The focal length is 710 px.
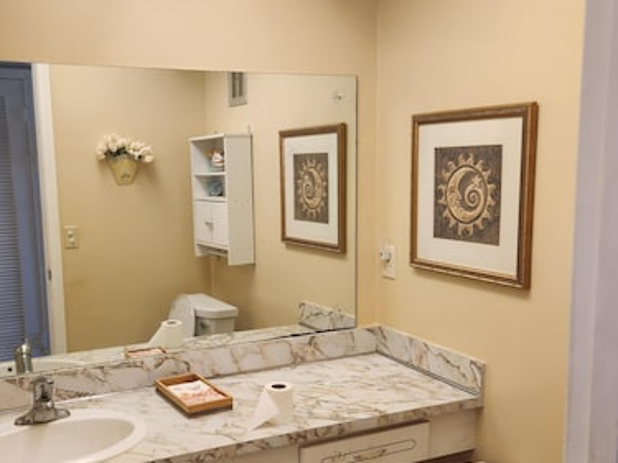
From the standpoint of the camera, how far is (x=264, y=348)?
8.40 ft

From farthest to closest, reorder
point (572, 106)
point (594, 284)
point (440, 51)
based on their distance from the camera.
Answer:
point (440, 51)
point (572, 106)
point (594, 284)

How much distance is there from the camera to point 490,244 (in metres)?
2.26

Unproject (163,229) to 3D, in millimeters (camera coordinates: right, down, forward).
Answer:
(-493, -5, 2375)

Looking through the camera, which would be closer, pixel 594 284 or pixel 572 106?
pixel 594 284

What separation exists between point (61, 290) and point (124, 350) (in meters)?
0.30

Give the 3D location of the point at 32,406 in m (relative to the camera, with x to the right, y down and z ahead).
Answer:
(-0.85, 0.54, 2.09)

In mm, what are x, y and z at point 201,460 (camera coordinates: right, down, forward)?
(-285, 611, 1837)

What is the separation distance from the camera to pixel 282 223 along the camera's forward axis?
2.63m

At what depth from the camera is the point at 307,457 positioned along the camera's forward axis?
2040 millimetres

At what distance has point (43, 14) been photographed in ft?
6.87

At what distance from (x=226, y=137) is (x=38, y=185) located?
2.17ft

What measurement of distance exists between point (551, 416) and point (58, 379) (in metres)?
1.51

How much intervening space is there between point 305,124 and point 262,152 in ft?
0.63

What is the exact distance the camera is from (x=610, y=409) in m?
0.72

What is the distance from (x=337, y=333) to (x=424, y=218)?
0.56 metres

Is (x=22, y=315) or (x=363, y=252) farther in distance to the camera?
(x=363, y=252)

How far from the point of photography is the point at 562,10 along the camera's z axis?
201 centimetres

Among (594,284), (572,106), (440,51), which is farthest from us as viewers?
(440,51)

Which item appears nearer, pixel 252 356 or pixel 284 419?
pixel 284 419

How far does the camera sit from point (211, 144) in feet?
8.03

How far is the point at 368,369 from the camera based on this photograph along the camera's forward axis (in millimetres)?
2584

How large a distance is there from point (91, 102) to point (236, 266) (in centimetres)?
75
